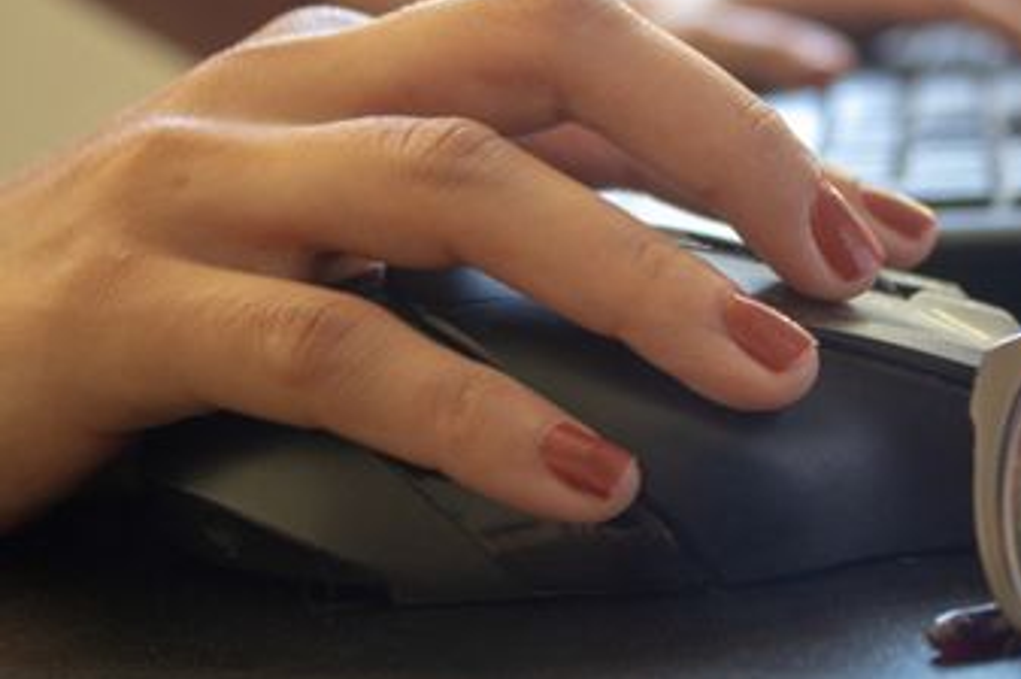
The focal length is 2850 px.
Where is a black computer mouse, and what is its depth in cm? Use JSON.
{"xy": [680, 444], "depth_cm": 31.7}
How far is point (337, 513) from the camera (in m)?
0.320
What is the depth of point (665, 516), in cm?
31.7
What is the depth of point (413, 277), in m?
0.340
